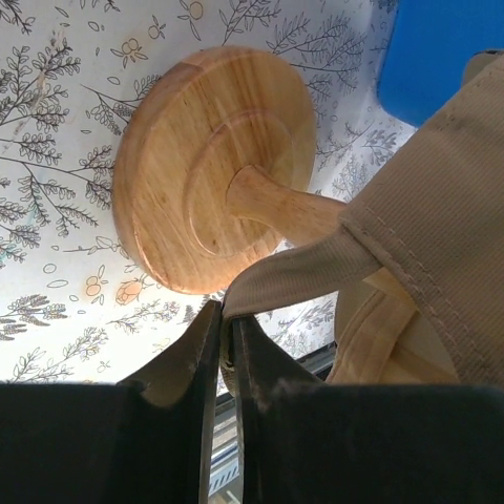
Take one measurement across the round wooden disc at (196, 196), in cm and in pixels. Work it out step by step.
Actual size ≈ 13.9 cm
Opposite edges: (155, 277), (269, 54)
Size in the image = √((269 − 155)² + (277 − 54)²) = 250 px
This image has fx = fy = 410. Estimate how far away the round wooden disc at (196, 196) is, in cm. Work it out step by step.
Depth = focal length × actual size / size in the image = 410 × 13.9 / 250 = 22.8 cm
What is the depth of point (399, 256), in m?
0.115
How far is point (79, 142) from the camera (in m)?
0.192
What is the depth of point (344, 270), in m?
0.122
